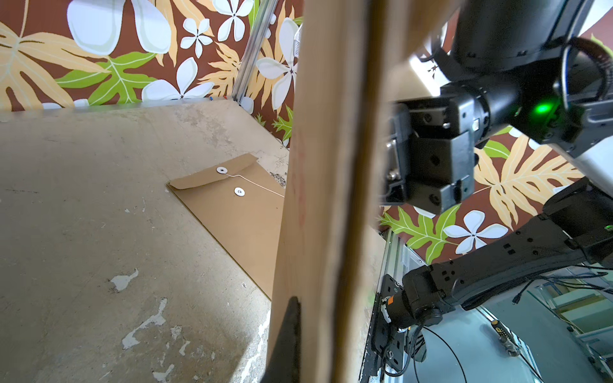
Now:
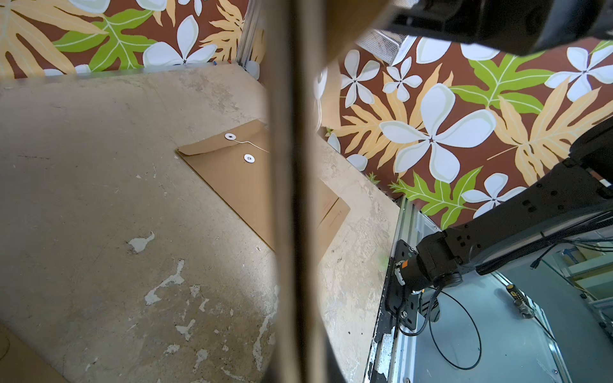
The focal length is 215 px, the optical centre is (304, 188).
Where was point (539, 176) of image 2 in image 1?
[513, 215]
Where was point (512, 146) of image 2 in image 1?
[486, 186]
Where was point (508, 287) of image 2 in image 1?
[493, 323]
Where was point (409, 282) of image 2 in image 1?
[395, 319]
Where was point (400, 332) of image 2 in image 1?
[386, 374]
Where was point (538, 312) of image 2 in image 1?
[523, 349]
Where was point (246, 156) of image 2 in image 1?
[236, 189]
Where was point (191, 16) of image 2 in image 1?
[191, 58]
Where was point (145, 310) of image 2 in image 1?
[121, 355]
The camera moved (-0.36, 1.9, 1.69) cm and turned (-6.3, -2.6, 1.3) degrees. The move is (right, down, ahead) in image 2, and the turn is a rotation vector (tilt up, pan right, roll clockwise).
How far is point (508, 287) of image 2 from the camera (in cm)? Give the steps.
Same point in image 1: (493, 323)
Lens distortion: small, but non-square pixels can throw off triangulation
Depth ≈ 67.9 cm
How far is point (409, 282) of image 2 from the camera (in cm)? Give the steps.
Same point in image 1: (395, 319)
Lens distortion: small, but non-square pixels can throw off triangulation
Depth ≈ 46.5 cm
